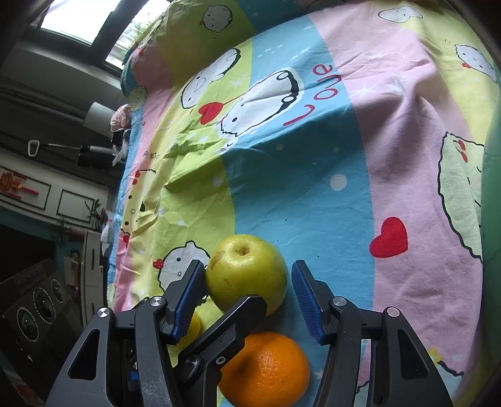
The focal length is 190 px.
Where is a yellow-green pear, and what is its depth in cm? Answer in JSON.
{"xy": [247, 274], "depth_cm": 10.1}
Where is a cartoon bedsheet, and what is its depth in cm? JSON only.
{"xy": [313, 175], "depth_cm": 13.4}
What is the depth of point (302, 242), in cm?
13.4
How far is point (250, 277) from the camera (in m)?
0.101
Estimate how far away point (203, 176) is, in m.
0.186
